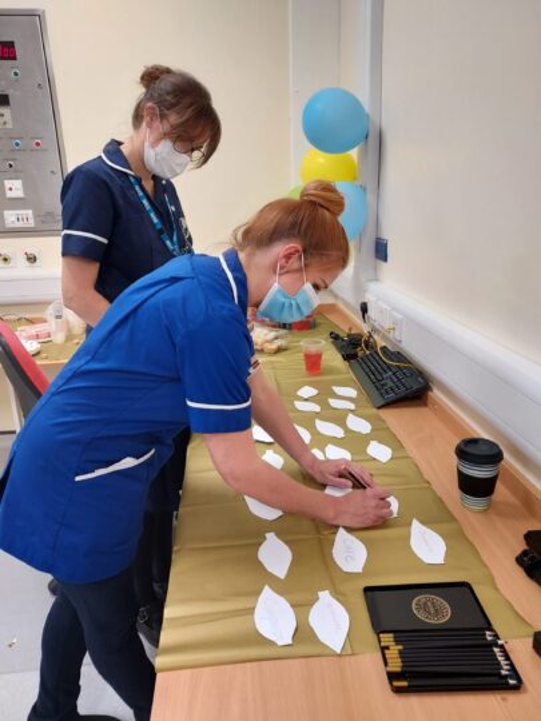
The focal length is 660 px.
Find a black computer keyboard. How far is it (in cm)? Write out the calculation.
Pixel: (388, 377)
Edge pixels: (349, 363), (426, 389)
Apparent size = sqrt((426 - 349)**2 + (389 - 363)**2) = 81 px
Physical size ~ 23.2 cm
Distance from the camera = focal length * physical size / apparent size = 660 * 23.2 / 81 = 189.0 cm
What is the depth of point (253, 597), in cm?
108.9
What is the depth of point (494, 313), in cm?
151.1
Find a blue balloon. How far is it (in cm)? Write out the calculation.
Pixel: (334, 120)
Edge pixels: (306, 103), (365, 138)
Apparent size = sqrt((365 - 306)**2 + (138 - 103)**2) = 69 px
Physical size ~ 23.0 cm
Distance from the camera = focal length * physical size / apparent size = 660 * 23.0 / 69 = 220.0 cm
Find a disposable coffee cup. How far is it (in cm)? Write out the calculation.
Pixel: (477, 471)
Edge pixels: (476, 510), (478, 438)
Apparent size = sqrt((478 - 476)**2 + (510 - 438)**2) = 72 px
Physical size ~ 13.9 cm
Distance from the camera = focal length * physical size / apparent size = 660 * 13.9 / 72 = 127.4 cm
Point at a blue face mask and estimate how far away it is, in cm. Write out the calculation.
Pixel: (289, 303)
Edge pixels: (258, 311), (315, 294)
Apparent size = sqrt((315 - 258)**2 + (311 - 294)**2) = 59 px
Physical size ~ 11.8 cm
Distance from the camera = focal length * physical size / apparent size = 660 * 11.8 / 59 = 132.0 cm
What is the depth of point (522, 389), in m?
1.294
